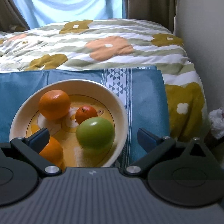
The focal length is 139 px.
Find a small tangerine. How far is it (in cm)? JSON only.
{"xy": [86, 113], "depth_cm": 21.7}
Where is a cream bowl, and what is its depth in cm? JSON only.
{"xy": [116, 107], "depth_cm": 22.8}
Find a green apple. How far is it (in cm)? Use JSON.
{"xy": [95, 132], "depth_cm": 15.6}
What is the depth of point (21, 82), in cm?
35.5
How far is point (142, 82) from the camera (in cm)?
28.6
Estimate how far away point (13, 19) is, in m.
1.371
